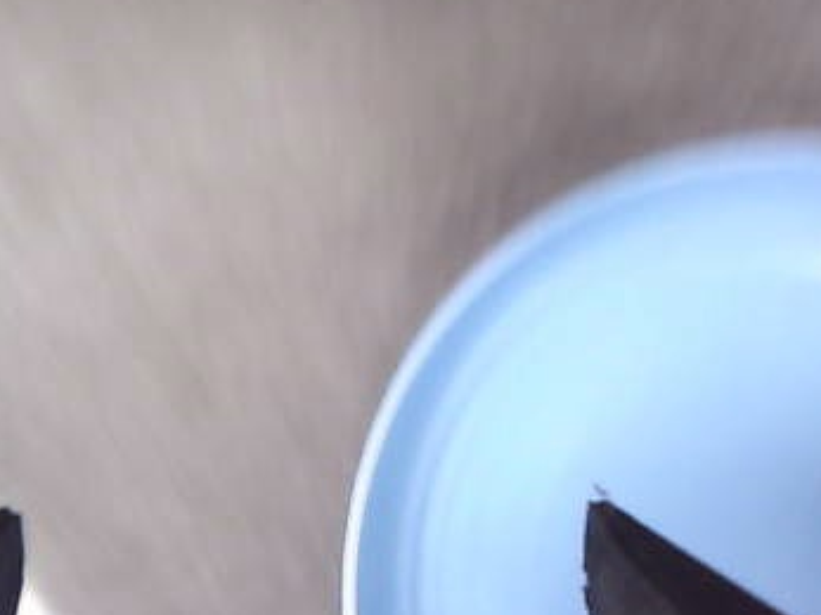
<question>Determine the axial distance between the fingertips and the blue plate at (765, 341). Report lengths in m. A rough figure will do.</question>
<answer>About 0.12 metres, forward only.</answer>
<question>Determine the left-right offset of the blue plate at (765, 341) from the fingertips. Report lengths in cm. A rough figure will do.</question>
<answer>Approximately 11 centimetres right.</answer>
